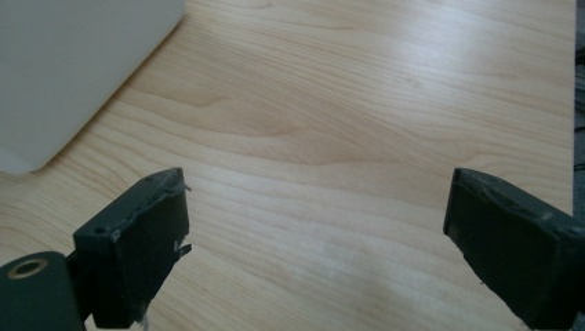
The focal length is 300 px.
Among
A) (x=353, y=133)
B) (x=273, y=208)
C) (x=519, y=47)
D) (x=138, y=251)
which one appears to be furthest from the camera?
(x=519, y=47)

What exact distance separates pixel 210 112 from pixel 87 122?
0.069 meters

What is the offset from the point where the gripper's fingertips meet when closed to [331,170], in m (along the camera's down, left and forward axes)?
(-0.004, -0.013, 0.049)

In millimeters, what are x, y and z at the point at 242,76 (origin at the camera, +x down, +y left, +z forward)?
(-57, 32, 194)

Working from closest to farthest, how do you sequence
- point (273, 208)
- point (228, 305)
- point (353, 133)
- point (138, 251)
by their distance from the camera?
point (138, 251)
point (228, 305)
point (273, 208)
point (353, 133)

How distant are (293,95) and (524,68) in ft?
0.516

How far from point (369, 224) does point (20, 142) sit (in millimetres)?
171

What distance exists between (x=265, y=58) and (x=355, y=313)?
0.161m

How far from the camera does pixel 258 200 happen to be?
15.3 centimetres

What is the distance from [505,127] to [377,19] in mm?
116

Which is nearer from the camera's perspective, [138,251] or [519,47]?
[138,251]

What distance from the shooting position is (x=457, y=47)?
8.19 inches

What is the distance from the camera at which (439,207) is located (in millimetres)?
151

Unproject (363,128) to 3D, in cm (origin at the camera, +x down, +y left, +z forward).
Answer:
(-2.1, -4.2, 17.5)

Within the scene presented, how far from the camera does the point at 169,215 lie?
0.079m

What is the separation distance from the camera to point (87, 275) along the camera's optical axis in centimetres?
6.1

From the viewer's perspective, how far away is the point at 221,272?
136mm

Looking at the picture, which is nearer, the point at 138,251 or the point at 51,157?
the point at 138,251

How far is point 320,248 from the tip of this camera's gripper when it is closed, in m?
0.044

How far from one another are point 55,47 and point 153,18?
0.066 meters

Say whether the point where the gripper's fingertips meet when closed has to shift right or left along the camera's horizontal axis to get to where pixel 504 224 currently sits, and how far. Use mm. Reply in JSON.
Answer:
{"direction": "right", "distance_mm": 41}

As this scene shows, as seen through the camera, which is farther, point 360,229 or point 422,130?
point 422,130

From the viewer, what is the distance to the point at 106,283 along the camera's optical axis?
0.062 m

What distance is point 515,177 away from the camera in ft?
0.524

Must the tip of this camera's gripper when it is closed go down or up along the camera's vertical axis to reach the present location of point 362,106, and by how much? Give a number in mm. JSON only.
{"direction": "up", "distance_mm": 42}

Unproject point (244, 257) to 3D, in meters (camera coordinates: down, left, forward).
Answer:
(0.043, 0.022, 0.140)

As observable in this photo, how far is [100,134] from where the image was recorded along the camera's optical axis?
0.566 ft
